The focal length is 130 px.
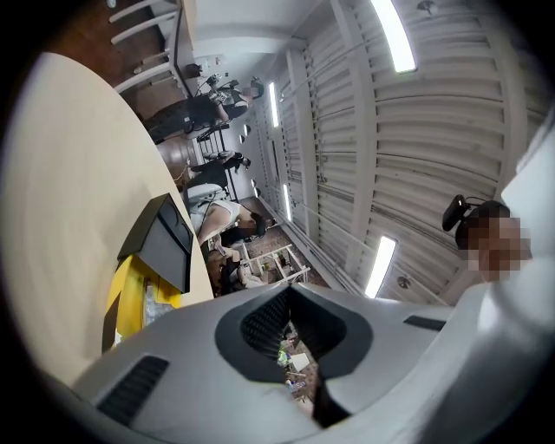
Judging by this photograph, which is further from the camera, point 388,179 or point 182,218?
point 388,179

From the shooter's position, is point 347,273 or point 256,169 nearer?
point 347,273

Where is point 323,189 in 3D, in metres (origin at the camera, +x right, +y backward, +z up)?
(0.972, -2.944, 0.723)

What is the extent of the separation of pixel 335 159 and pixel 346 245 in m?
1.84

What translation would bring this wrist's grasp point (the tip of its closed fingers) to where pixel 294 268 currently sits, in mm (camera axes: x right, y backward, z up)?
(291, -2781, -1045)

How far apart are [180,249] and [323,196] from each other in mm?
3054

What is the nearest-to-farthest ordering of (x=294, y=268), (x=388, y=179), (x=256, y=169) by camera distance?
(x=388, y=179) < (x=294, y=268) < (x=256, y=169)

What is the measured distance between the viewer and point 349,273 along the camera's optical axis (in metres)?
2.43

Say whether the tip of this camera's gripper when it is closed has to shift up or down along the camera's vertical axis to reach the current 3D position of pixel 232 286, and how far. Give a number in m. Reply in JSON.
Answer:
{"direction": "down", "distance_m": 0.921}

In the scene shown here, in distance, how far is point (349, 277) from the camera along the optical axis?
7.778 feet

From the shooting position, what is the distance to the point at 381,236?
5.870 feet

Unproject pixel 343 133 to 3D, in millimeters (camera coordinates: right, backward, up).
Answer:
(1051, -1858, 1458)

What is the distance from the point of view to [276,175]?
4.65 m

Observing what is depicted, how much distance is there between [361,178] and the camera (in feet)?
5.29

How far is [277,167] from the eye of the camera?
4.55 m

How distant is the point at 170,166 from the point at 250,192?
320.4 cm

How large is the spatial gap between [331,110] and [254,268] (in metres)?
3.63

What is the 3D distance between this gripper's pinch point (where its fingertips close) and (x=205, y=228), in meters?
0.92

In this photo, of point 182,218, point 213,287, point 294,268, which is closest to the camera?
point 182,218

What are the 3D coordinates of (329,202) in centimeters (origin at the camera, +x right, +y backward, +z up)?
(110.4, -286.8, 40.8)

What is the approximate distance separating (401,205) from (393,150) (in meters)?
0.71

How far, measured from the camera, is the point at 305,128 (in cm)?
247.8

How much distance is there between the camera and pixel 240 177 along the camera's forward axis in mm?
4640

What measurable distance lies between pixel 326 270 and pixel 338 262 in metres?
0.39

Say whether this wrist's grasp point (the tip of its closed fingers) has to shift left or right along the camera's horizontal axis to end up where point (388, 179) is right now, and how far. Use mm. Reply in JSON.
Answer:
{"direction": "right", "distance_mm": 1427}

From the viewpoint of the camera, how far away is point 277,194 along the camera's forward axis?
476.7 centimetres
